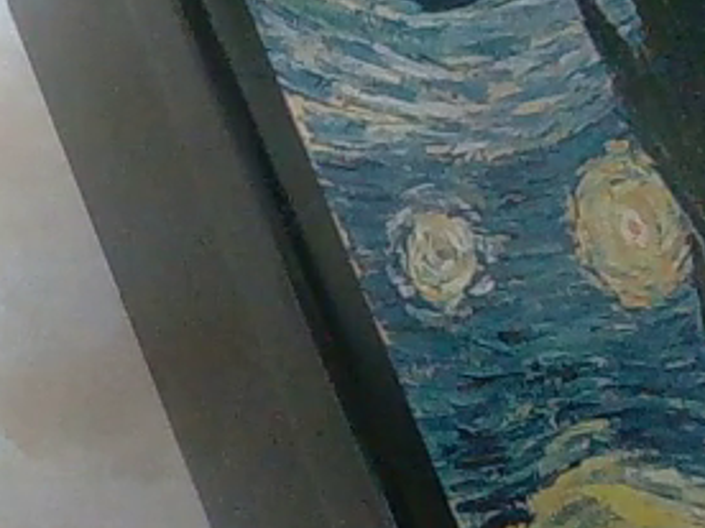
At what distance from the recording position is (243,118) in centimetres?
8.9

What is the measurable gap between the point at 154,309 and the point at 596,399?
0.071 metres

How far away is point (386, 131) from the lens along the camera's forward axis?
0.093 meters

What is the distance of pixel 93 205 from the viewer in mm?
161

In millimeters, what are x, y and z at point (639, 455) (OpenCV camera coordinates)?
(27, 18, 100)

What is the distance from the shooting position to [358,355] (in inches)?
3.56

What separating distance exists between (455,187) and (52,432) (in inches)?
3.67

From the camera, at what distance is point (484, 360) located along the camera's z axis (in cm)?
9.4

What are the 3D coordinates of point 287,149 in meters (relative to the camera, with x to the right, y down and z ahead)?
(-0.006, -0.010, 0.089)

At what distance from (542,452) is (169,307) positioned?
0.061 meters

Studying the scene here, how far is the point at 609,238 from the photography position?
10.1 centimetres

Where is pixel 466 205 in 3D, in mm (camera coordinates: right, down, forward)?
(10, -6, 95)

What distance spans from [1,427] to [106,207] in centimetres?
4.0

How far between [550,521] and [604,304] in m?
0.021

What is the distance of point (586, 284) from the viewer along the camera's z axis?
0.100m

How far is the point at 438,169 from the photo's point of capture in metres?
0.095

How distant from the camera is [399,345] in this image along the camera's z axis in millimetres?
91
